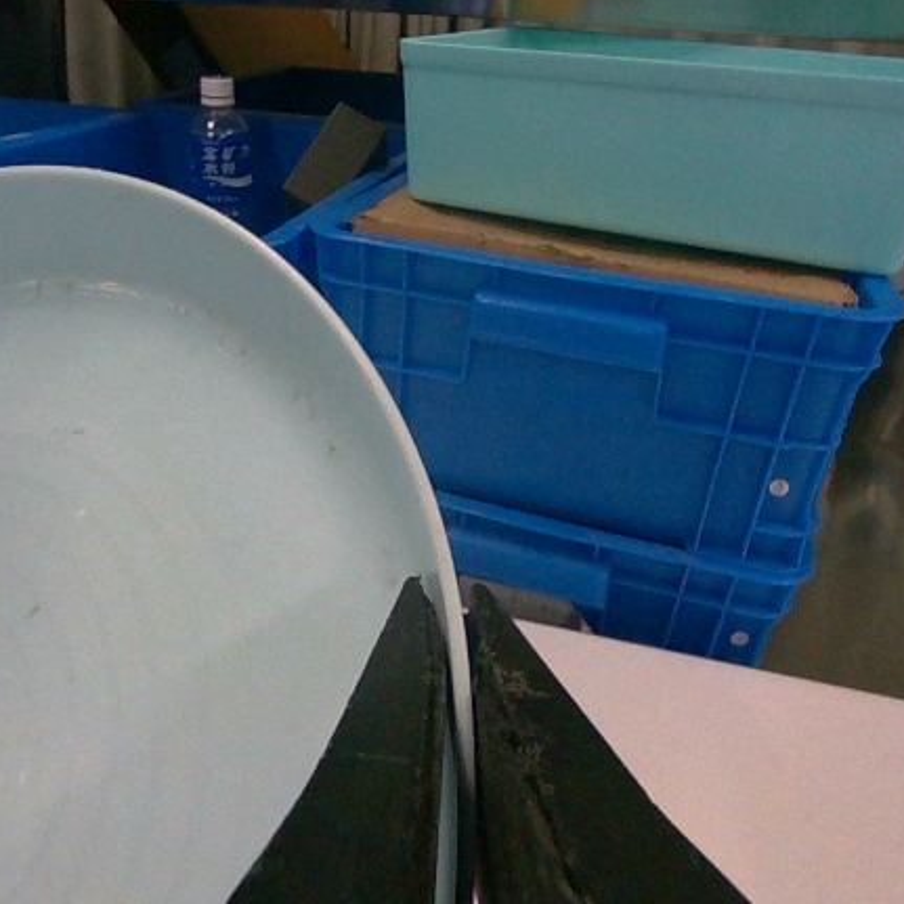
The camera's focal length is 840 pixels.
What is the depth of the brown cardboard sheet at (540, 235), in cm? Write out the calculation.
Real size ~ 28.1 cm
Endpoints: (367, 209), (848, 283)
Size in pixels = sqrt((848 - 367)**2 + (283 - 209)**2) = 487 px
Depth = focal length * real size / size in pixels = 840 * 28.1 / 487 = 48.5 cm
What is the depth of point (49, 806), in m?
0.11
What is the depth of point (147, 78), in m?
1.45
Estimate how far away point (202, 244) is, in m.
0.12
